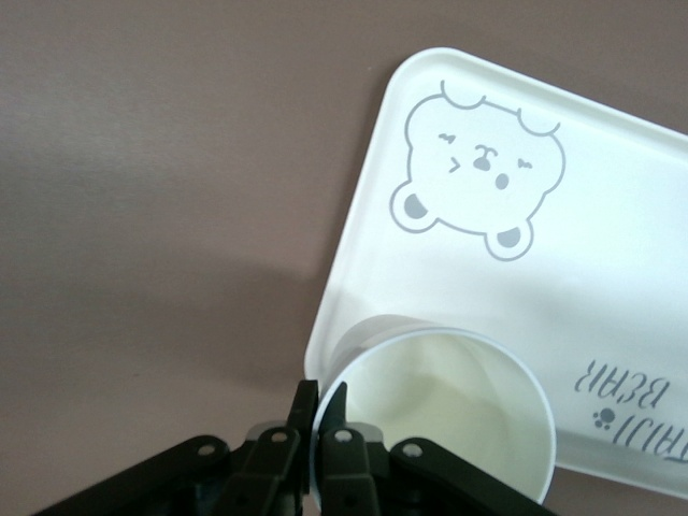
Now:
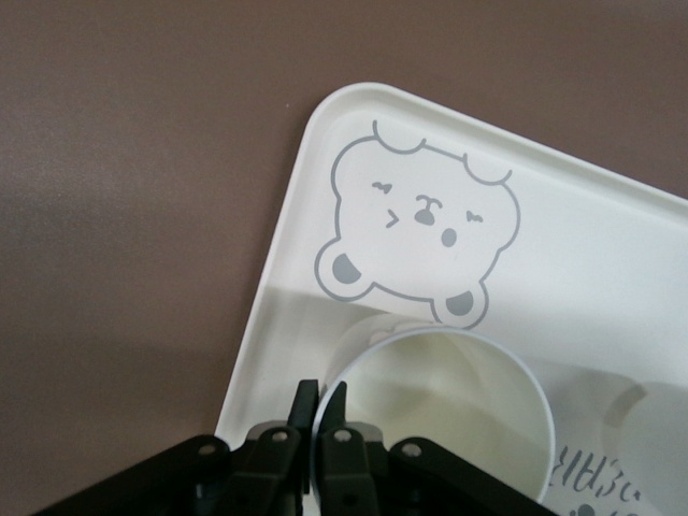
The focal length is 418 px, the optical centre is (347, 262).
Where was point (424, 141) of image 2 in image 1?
[484, 98]
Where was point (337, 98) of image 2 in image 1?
[412, 62]
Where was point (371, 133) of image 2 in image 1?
[439, 91]
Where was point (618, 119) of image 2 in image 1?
[664, 74]
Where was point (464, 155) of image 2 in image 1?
[519, 110]
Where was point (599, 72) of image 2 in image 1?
[649, 29]
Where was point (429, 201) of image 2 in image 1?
[486, 150]
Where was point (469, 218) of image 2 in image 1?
[520, 165]
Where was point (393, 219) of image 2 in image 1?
[456, 165]
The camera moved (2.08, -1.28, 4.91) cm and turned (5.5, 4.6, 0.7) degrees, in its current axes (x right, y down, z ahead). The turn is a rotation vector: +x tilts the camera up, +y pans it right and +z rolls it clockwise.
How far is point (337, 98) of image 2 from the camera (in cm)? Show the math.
Match in image 1: (412, 62)
Lens distortion: small
Without the rotation = (412, 62) rotated by (-5.5, -4.6, -0.7) degrees = (374, 110)
Parallax in x = 374 - 337 = 37 px
Pixels from centre = 374 - 347 = 27 px
Depth = (focal length * move right - pixels from centre * move ahead) / parallax = (418 * 2.08 - 27 * 4.91) / 37 = (869.44 - 132.57) / 37 = 736.87 / 37 = 19.9 cm
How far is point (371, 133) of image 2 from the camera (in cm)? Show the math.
Match in image 1: (439, 91)
Lens distortion: small
Without the rotation = (439, 91) rotated by (-5.5, -4.6, -0.7) degrees = (400, 137)
Parallax in x = 400 - 371 = 29 px
Pixels from centre = 400 - 347 = 53 px
Depth = (focal length * move right - pixels from centre * move ahead) / parallax = (418 * 2.08 - 53 * 4.91) / 29 = (869.44 - 260.23) / 29 = 609.21 / 29 = 21.0 cm
